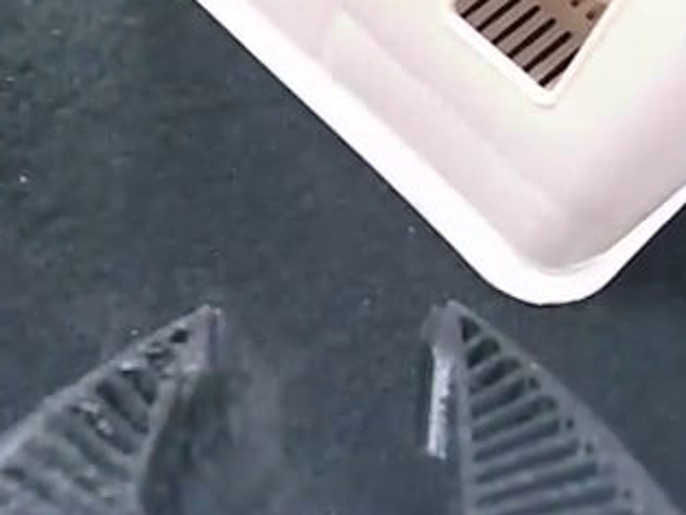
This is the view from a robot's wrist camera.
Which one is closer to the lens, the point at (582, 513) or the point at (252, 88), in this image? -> the point at (582, 513)
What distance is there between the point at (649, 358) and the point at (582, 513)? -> 11.1 centimetres
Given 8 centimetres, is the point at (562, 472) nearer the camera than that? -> no
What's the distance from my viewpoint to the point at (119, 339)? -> 18.7 centimetres
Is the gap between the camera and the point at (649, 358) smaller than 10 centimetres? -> no
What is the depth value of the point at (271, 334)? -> 19.1 centimetres
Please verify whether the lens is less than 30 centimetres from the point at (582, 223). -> yes
